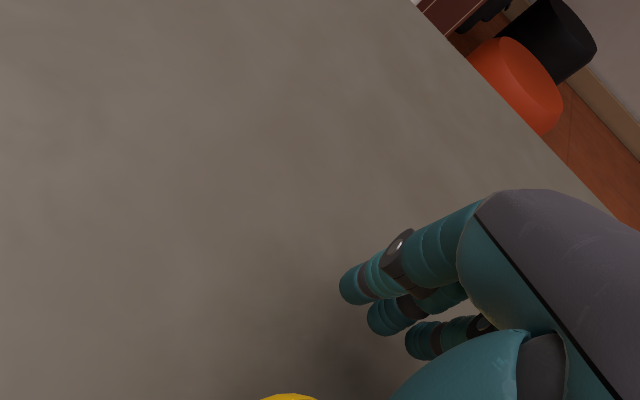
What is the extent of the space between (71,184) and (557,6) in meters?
2.440

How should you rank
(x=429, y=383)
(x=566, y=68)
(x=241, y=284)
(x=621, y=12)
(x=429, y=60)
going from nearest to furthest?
(x=429, y=383) → (x=241, y=284) → (x=429, y=60) → (x=566, y=68) → (x=621, y=12)

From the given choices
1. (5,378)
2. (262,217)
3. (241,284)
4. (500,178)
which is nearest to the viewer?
(5,378)

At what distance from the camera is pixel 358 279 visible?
189 millimetres

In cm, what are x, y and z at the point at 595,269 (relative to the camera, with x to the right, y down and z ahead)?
(4.0, 1.0, 8.1)

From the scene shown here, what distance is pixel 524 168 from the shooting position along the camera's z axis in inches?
16.21

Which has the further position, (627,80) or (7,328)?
(627,80)

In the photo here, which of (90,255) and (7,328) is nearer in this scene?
(7,328)

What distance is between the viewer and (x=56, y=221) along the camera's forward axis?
0.575 feet

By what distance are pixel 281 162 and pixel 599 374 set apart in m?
0.197

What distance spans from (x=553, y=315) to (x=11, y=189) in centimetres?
15.9

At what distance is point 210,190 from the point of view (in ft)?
0.720

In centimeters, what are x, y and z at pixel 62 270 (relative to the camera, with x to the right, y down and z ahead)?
(-7.8, 2.1, 16.9)

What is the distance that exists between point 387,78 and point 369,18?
2.16 inches

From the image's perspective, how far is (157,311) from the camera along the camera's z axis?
0.592ft

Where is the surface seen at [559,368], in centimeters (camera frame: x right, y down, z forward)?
(3.2, 2.3, 7.5)

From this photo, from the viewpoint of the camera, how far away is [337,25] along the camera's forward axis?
0.348 m

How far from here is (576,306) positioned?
0.256 ft

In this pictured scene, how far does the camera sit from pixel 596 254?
8.5 cm

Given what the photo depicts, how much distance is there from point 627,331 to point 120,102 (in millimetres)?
193

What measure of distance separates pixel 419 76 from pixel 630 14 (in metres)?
3.094

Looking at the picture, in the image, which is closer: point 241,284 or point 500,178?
point 241,284

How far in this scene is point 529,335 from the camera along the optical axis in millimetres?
88
